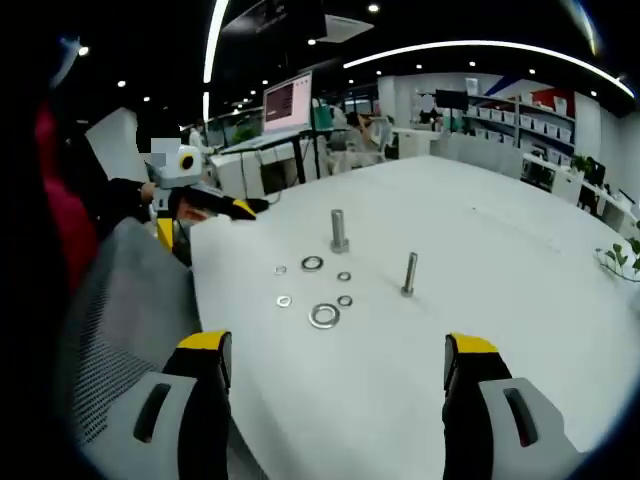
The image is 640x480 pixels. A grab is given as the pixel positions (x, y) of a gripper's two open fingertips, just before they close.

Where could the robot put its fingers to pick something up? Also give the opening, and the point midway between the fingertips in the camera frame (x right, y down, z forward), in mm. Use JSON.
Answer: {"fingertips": [[399, 268], [421, 282]], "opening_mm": 34, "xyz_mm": [96, 36, 233]}

